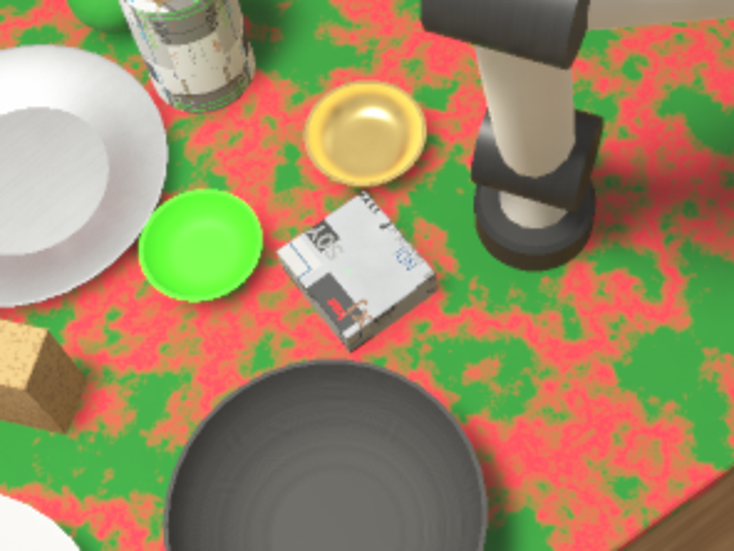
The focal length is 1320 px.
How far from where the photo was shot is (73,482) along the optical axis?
862 millimetres

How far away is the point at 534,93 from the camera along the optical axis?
65.7 cm

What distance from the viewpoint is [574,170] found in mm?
788

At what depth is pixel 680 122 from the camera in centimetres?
93.3

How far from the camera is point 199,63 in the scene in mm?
907

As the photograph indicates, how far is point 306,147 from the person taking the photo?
92.4 cm

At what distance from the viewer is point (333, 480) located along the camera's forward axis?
84.3cm

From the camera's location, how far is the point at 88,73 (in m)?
0.98
